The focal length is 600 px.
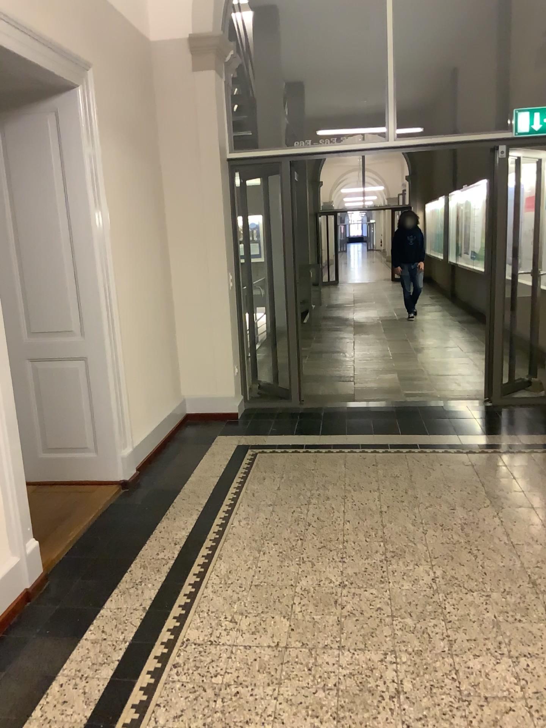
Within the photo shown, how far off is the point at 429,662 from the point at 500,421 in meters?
2.79

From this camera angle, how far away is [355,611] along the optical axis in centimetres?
243

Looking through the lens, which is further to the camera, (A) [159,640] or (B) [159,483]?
(B) [159,483]

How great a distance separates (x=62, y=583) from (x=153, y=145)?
3.30 meters

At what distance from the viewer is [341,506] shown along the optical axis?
11.1 feet

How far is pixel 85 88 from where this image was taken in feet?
11.0

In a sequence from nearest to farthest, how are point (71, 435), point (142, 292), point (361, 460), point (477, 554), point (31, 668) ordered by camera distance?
point (31, 668)
point (477, 554)
point (71, 435)
point (361, 460)
point (142, 292)

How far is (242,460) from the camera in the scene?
413 centimetres

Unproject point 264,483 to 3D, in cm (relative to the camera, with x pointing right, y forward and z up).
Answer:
(-5, 374, -79)

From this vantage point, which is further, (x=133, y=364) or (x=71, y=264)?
(x=133, y=364)

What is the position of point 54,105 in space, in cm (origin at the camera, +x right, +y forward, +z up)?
(-121, 336, 139)

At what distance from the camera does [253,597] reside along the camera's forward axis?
257 cm

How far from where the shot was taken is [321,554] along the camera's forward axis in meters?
2.88

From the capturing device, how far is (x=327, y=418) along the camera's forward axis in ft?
16.0

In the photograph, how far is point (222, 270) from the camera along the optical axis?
493 cm

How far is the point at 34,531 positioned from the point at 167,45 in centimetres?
360

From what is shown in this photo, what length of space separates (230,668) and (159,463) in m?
2.12

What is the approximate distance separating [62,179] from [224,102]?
183 centimetres

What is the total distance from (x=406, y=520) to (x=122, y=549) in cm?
146

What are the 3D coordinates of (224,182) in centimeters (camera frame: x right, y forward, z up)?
(-38, 484, 139)

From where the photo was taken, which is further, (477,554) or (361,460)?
(361,460)

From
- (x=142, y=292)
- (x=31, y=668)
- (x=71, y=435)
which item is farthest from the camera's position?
(x=142, y=292)

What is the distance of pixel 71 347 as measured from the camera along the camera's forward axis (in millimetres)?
3639
